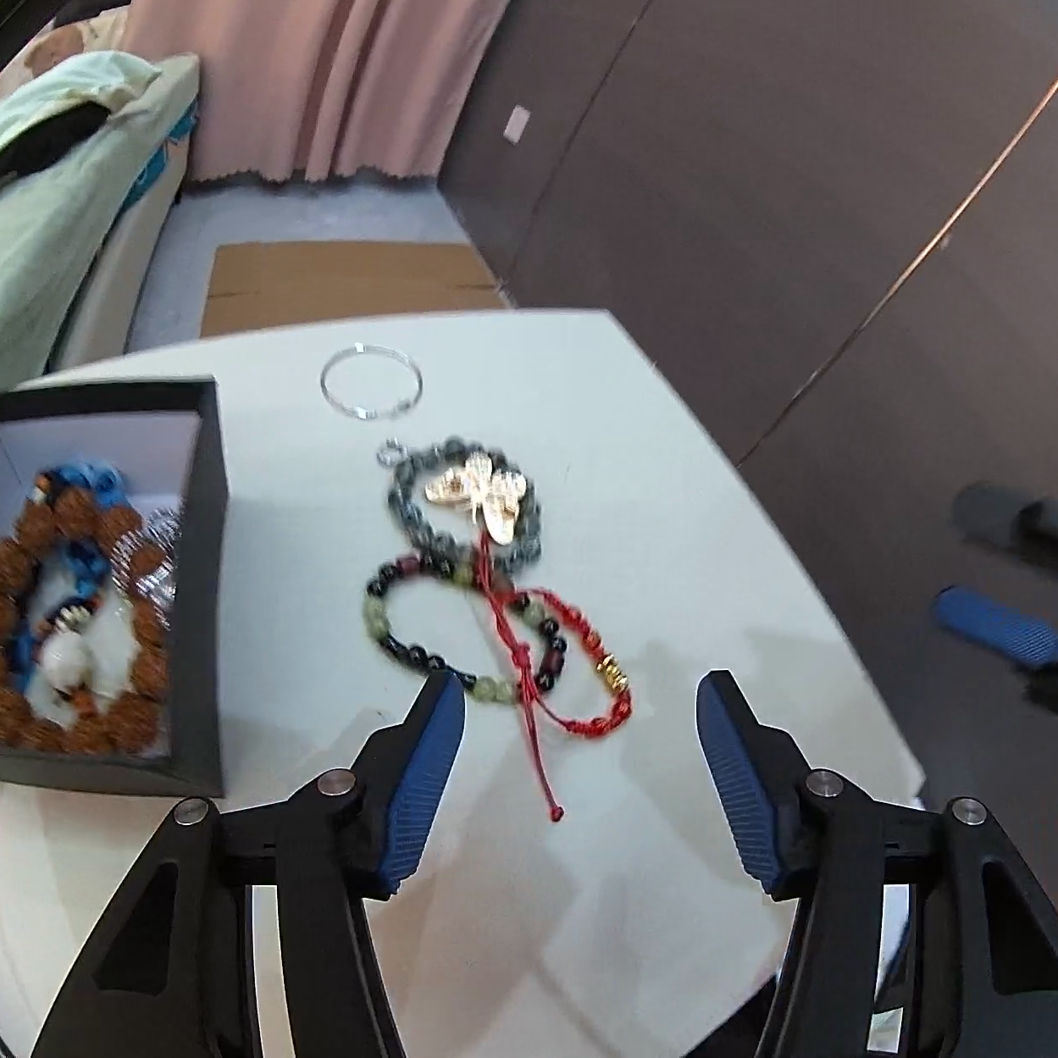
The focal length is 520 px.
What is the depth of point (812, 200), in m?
0.50
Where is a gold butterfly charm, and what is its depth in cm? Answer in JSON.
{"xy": [471, 486], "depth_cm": 21.3}
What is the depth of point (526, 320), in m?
0.30
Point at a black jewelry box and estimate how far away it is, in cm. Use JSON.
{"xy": [151, 429], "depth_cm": 12.6}
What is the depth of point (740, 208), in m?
0.58
